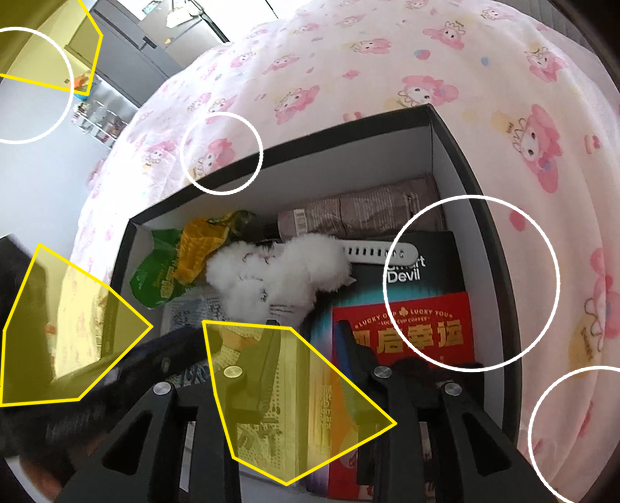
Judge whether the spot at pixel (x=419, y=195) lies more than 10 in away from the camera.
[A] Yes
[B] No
[B]
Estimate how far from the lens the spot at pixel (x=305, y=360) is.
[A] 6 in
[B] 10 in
[A]
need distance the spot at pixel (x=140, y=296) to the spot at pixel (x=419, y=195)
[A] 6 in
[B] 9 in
[B]
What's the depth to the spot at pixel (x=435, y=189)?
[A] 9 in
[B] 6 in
[B]
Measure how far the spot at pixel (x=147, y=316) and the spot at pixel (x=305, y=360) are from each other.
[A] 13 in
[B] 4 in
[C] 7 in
[C]
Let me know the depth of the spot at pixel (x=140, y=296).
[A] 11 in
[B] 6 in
[B]
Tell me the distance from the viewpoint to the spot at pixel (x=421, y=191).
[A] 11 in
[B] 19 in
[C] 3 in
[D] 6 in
[D]
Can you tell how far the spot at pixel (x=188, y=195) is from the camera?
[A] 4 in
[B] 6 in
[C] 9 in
[B]
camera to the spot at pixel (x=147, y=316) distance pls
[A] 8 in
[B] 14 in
[A]
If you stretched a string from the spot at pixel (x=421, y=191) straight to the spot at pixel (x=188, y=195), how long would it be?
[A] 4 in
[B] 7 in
[B]
